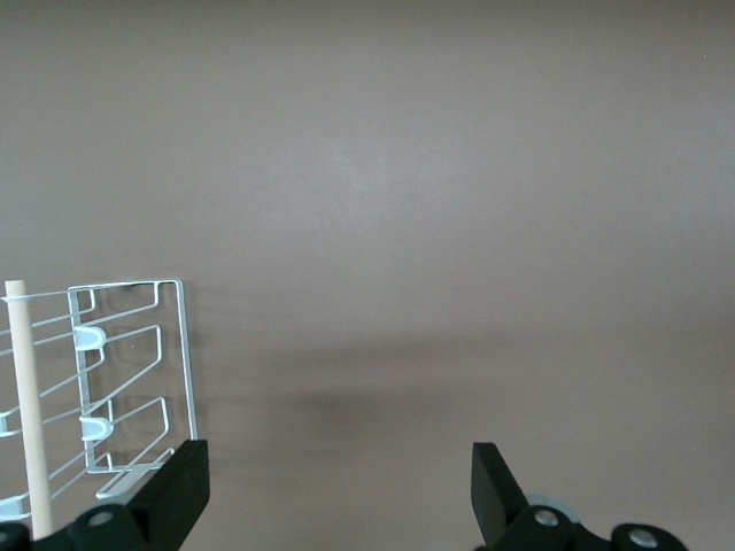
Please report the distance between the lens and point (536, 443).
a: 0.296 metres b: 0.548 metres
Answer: b
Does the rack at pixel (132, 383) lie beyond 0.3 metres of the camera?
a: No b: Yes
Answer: b
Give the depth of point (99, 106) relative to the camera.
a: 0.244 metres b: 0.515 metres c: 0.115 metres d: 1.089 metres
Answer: b
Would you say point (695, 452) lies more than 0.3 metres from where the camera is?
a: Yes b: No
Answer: a
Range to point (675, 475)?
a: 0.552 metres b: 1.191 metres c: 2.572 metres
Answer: a
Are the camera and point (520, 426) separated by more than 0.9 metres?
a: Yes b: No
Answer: b
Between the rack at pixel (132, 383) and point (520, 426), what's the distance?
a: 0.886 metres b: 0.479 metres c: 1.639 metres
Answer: b
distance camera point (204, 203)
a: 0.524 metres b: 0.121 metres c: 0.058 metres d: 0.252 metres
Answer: a
